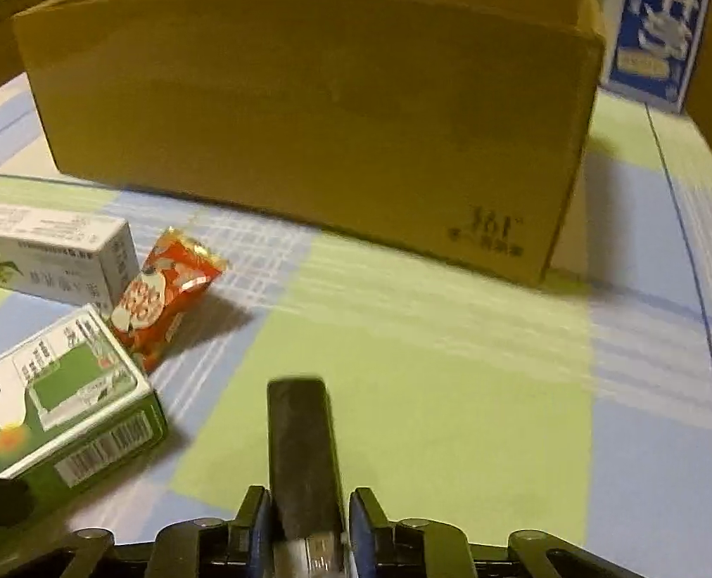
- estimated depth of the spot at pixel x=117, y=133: 293 millimetres
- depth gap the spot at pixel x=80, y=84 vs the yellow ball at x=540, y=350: not visible
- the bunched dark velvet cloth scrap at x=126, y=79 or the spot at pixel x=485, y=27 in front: can't see any bunched dark velvet cloth scrap
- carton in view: true
